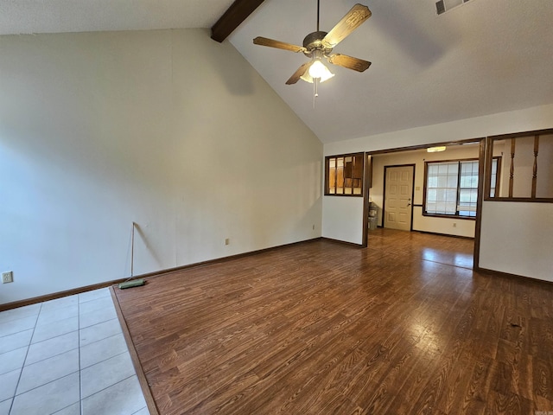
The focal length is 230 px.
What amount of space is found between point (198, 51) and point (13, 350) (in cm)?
423

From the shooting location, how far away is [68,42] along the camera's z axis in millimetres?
2723

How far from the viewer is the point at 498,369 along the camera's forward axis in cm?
170

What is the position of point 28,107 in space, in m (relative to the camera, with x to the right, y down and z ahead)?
(-2.78, -1.12, 2.57)

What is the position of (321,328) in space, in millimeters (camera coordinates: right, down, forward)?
(439, 1165, 2207)

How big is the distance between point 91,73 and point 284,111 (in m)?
3.31

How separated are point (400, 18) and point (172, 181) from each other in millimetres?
3680

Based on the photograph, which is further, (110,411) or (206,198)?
(206,198)

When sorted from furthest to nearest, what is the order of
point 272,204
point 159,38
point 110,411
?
1. point 272,204
2. point 159,38
3. point 110,411

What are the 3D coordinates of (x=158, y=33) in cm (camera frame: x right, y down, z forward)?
(-171, -253, 331)

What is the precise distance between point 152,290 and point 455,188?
7543mm

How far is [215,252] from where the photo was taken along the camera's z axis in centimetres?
411

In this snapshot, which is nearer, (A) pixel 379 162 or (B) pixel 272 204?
(B) pixel 272 204

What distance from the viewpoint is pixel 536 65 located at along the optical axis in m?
2.68

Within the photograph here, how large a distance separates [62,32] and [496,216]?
638 centimetres

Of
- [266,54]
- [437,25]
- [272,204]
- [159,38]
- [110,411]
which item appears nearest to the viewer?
[110,411]

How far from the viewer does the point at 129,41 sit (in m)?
3.10

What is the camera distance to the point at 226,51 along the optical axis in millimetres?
4004

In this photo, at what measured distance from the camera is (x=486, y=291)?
299 centimetres

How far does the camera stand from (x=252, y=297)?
9.27ft

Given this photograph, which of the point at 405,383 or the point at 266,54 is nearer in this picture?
the point at 405,383

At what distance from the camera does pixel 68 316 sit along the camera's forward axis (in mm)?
2436

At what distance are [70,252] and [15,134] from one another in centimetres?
145
